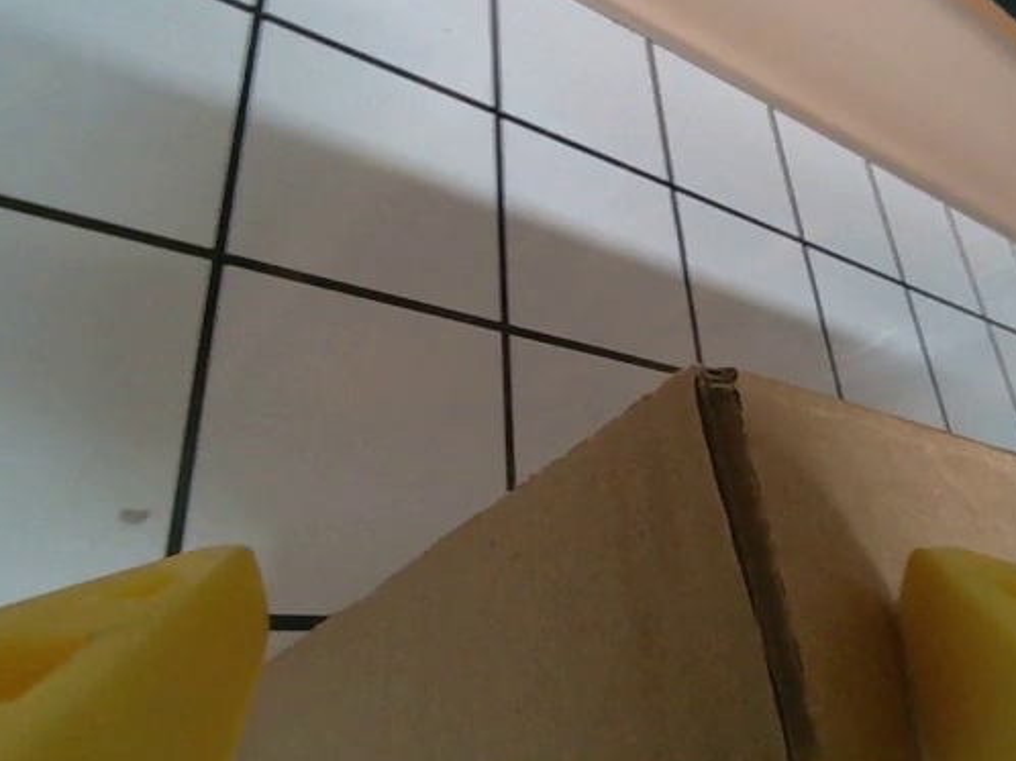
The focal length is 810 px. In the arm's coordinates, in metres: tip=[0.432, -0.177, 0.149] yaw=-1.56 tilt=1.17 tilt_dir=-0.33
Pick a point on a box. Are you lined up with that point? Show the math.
Box: at (533, 617)
Spot straight below the gripper: (209, 706)
Error right in the image: about 0.007 m
Error up in the image: about 0.001 m
Image right, in the arm's axes = (cos(yaw), sin(yaw)) = (cos(-1.56), sin(-1.56)) = (0.011, -1.000)
Image up, in the arm's axes = (-sin(yaw), cos(yaw)) = (1.000, 0.011)
Move = error right * image right + error up * image up = 0.007 * (0.011, -1.000) + 0.001 * (1.000, 0.011) = (0.001, -0.007) m
New position = tip + move = (0.432, -0.177) + (0.001, -0.007) = (0.433, -0.184) m
Distance to move = sqrt(0.001^2 + (-0.007)^2) = 0.007 m
Lined up (within 0.02 m)? 0.007 < 0.02, so yes
